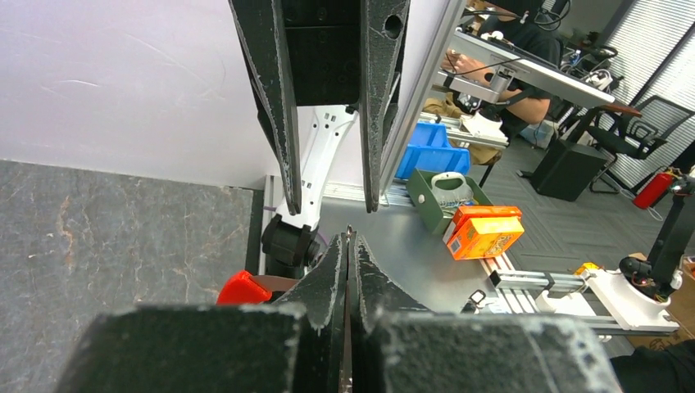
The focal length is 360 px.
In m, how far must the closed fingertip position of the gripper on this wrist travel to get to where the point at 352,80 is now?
0.098

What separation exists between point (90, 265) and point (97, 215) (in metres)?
0.120

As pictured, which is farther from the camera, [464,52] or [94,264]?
[464,52]

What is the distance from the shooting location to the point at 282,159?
0.515 ft

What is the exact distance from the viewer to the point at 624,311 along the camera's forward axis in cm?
75.2

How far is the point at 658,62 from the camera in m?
3.516

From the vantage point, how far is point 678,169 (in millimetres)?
3188

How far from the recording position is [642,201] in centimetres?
336.6

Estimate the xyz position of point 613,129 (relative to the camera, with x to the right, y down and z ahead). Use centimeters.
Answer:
(262.0, -68.1, 352.6)

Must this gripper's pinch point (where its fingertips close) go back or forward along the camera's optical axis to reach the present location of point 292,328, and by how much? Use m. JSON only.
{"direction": "back", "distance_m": 0.117}

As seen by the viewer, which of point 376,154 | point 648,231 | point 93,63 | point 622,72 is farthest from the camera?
point 622,72

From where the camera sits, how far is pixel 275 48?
0.150 meters

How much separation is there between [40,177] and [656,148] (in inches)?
168.44

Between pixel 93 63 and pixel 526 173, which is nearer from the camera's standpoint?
pixel 93 63

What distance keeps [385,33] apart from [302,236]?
16.45 inches

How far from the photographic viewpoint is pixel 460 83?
87.1 cm

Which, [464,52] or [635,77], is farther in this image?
[635,77]

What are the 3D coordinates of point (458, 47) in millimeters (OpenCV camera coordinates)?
(253, -361, 845)

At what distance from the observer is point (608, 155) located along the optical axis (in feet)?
9.678

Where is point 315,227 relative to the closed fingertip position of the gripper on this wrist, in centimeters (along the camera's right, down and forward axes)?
(-5.6, 2.8, 39.8)

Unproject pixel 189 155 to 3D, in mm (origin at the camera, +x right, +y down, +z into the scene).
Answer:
(-369, -95, 796)

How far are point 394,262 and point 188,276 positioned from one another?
400 millimetres

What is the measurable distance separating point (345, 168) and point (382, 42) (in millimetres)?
732

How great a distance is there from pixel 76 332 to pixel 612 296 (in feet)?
3.266

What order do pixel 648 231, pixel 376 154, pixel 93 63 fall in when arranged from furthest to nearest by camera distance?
pixel 648 231
pixel 93 63
pixel 376 154

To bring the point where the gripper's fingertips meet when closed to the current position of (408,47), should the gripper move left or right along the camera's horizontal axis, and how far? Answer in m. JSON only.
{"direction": "right", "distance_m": 0.114}

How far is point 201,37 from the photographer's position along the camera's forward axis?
0.650m
